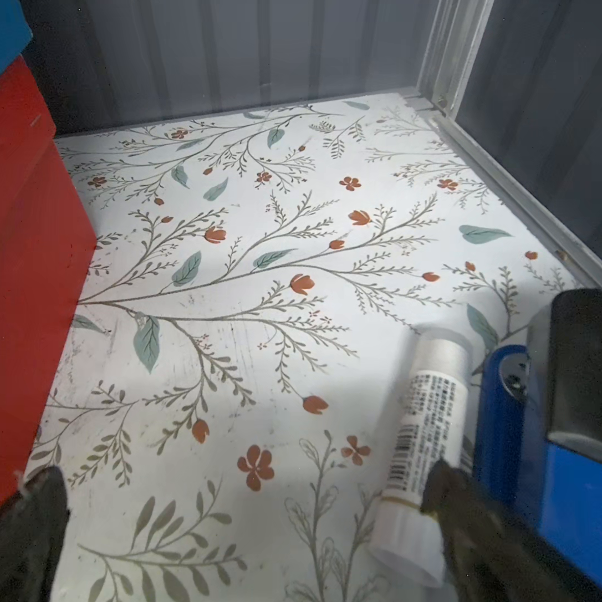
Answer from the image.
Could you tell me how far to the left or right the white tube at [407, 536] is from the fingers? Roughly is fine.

5 centimetres to the right.

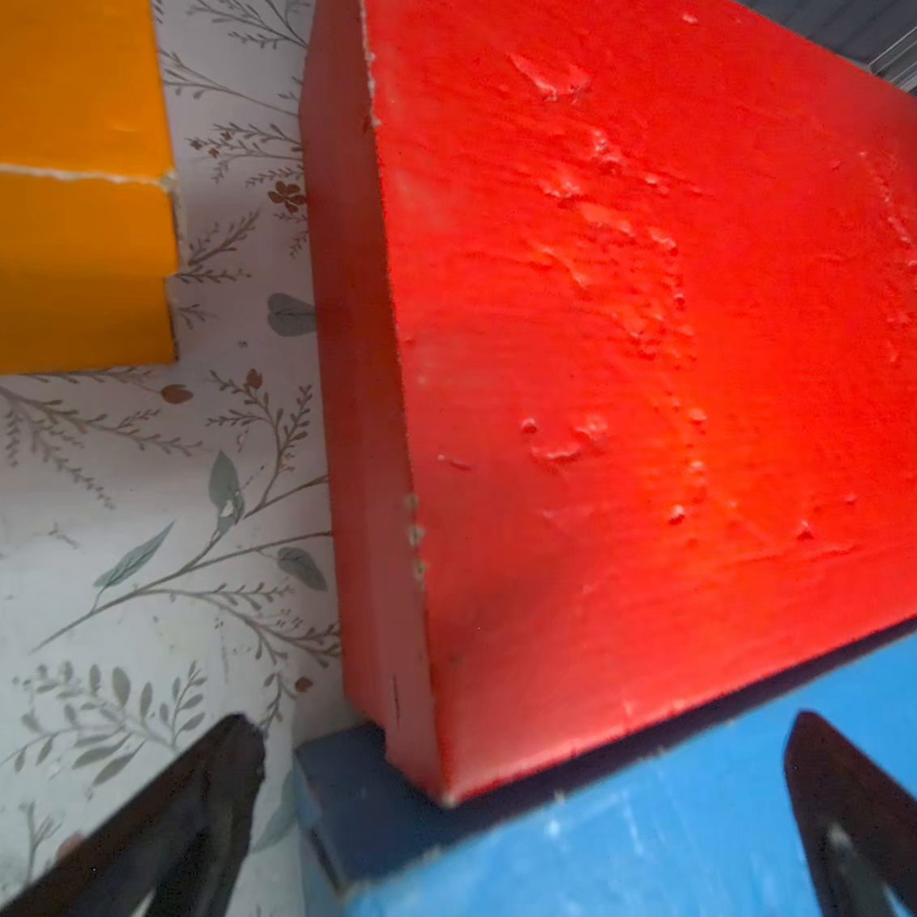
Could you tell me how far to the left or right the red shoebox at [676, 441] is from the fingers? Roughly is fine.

5 centimetres to the right.

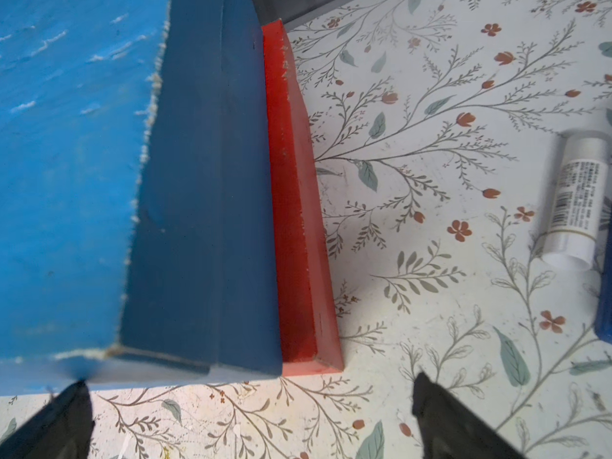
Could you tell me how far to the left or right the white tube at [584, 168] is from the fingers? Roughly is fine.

23 centimetres to the right.

